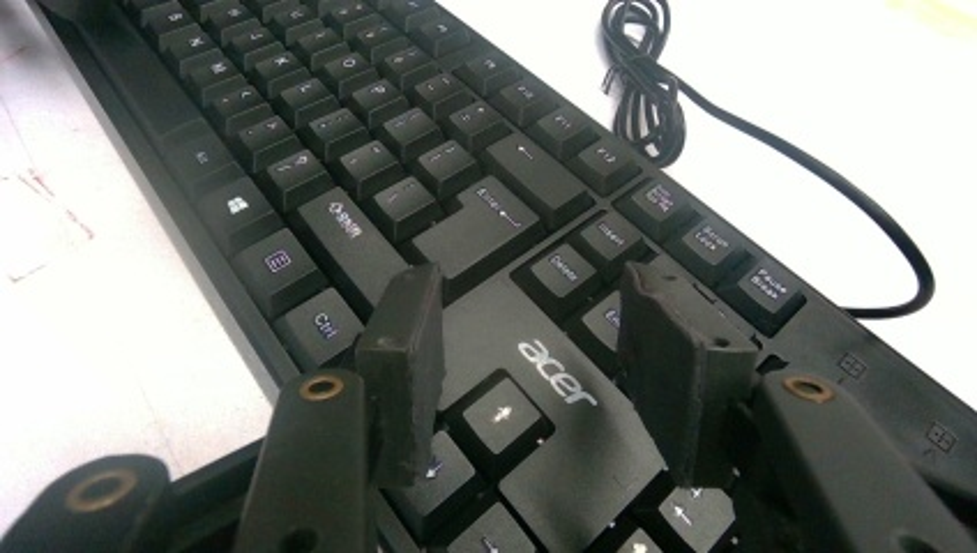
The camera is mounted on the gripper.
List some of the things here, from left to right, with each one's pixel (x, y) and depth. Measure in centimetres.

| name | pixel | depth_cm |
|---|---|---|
| black computer keyboard | [309, 155] | 15.1 |
| black coiled cable | [648, 116] | 19.4 |

